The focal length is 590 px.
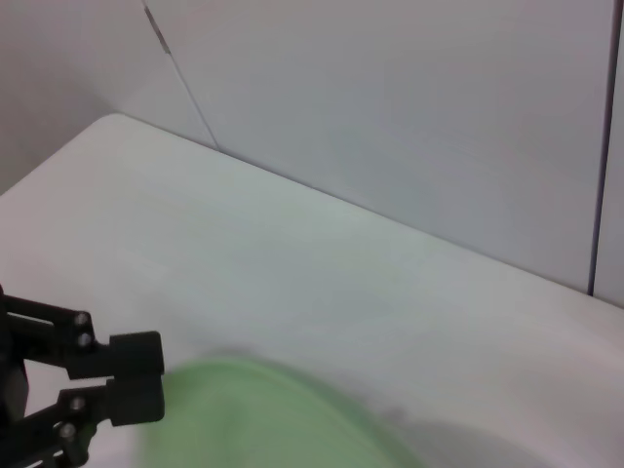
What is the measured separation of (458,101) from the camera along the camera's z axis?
14.21 inches

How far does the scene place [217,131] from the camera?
0.615 meters

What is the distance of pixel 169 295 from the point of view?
0.519 m

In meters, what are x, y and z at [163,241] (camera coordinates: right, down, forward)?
(-0.150, 0.006, 0.571)

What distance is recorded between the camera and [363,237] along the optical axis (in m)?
0.506

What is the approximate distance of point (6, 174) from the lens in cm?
120.2

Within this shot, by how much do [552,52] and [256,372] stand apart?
28.9cm

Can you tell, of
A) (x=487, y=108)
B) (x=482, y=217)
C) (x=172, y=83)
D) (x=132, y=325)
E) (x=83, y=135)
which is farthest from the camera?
(x=83, y=135)

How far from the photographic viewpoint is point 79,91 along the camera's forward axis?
0.795m

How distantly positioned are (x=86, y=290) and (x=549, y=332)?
40.1 cm

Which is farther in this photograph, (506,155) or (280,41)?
(280,41)

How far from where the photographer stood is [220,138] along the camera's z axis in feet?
2.045

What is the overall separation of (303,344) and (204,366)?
0.079 meters

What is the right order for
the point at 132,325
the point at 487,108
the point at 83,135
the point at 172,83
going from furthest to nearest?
1. the point at 83,135
2. the point at 172,83
3. the point at 132,325
4. the point at 487,108

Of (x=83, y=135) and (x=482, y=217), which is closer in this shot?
(x=482, y=217)

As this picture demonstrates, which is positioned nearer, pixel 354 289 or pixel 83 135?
pixel 354 289

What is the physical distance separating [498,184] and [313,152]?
0.593ft

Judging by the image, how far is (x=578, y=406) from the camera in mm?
367

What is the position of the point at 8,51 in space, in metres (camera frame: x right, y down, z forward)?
(-0.453, -0.269, 0.869)

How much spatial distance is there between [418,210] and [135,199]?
0.317m

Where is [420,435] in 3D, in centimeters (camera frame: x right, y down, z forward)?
(6.5, 12.8, 37.9)

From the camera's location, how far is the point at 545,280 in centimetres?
43.1

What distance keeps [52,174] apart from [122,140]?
9.1 centimetres
